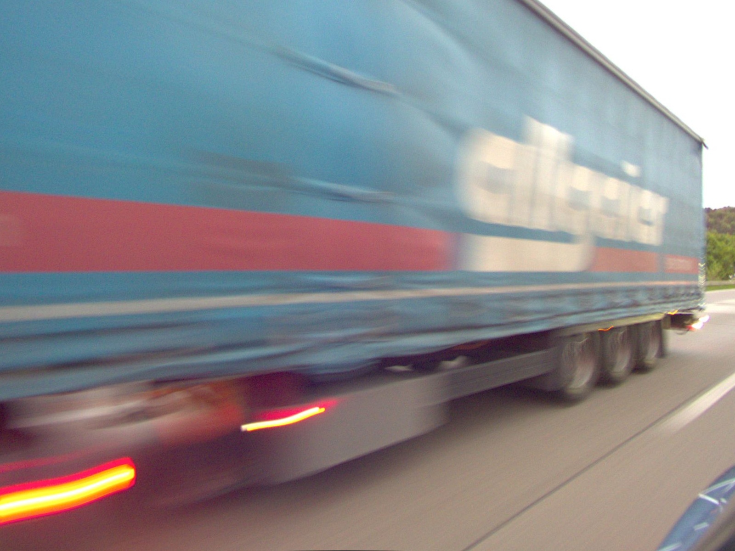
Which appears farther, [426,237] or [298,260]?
[426,237]

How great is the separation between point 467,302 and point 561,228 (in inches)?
72.2

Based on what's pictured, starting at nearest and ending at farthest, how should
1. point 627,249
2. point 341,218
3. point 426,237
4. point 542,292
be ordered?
point 341,218, point 426,237, point 542,292, point 627,249

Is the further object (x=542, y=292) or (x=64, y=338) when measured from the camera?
(x=542, y=292)

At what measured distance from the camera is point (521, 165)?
4.28 meters

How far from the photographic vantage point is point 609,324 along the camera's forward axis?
579 centimetres

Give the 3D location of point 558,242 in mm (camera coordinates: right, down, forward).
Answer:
(1966, -329, 4789)

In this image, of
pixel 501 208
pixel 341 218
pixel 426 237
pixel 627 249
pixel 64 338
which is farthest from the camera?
pixel 627 249

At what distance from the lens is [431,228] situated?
324 centimetres

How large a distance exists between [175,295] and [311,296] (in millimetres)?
713

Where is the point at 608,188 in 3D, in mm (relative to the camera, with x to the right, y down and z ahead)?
(2956, -1036, 5740)

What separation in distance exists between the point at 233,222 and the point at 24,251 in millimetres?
864

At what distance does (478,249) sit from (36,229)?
2948mm

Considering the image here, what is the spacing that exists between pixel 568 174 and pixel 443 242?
2.39 m

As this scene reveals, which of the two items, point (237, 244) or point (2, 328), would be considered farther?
point (237, 244)

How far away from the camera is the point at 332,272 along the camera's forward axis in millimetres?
2689

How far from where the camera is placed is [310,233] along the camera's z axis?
2560 millimetres

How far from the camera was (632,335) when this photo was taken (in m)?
6.49

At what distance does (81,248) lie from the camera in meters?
1.79

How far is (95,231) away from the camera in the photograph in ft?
6.00

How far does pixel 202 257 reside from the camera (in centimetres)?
213

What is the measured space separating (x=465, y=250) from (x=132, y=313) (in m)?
2.45

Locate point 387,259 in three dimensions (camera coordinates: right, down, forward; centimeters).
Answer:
(13, -10, 298)
